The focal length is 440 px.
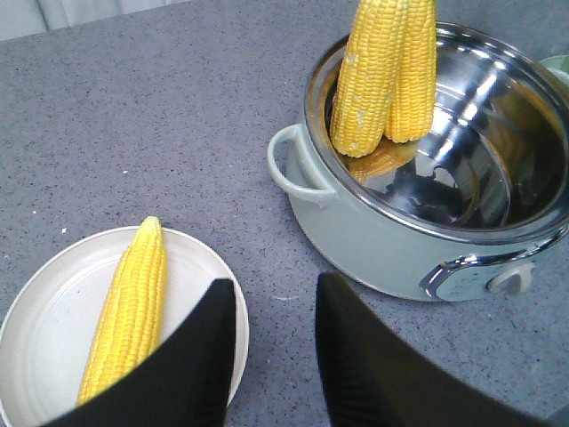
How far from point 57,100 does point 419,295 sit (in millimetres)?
444

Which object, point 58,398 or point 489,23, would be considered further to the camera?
point 489,23

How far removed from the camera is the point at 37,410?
335 millimetres

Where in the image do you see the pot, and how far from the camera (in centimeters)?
(373, 241), 33.8 centimeters

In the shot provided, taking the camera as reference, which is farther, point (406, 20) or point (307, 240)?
point (307, 240)

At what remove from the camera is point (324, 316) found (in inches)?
4.03

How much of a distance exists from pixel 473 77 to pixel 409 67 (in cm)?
9.0

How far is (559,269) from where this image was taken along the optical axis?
17.55 inches

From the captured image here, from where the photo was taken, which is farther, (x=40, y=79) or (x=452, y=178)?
(x=40, y=79)

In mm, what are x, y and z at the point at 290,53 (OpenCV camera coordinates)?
(24, -197, 587)

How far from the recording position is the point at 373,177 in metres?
0.441

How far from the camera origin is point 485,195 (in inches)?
16.49

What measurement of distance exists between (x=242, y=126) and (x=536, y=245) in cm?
32.1

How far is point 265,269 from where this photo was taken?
1.371ft

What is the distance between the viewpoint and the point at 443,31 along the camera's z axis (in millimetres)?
423

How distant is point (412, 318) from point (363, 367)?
359 mm

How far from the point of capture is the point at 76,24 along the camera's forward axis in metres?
0.581

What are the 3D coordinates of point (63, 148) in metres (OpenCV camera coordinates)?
(-0.225, -0.056, 0.473)
